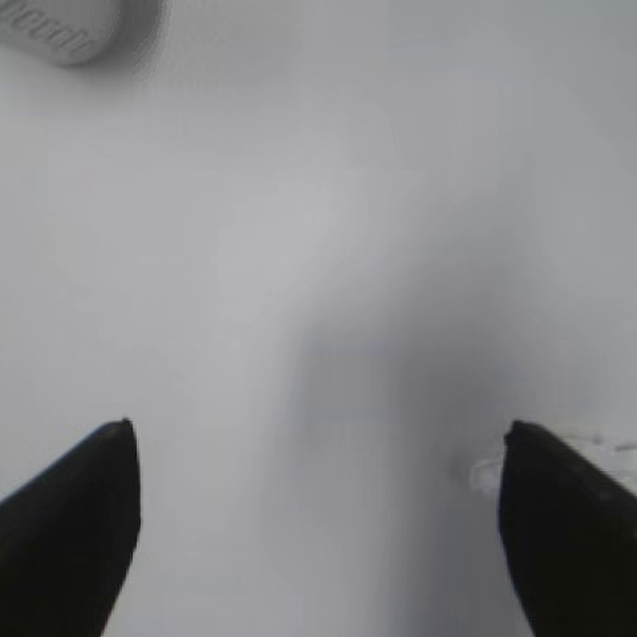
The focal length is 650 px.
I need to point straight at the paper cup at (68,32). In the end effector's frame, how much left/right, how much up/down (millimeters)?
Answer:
Move 101 millimeters left and 81 millimeters up.
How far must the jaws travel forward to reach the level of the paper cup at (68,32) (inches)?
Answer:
Approximately 7.5 inches.
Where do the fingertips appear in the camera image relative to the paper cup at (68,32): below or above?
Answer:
In the camera image, the fingertips are below the paper cup at (68,32).
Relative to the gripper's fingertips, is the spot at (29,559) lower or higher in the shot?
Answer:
In the shot, the spot at (29,559) appears lower than the gripper's fingertips.
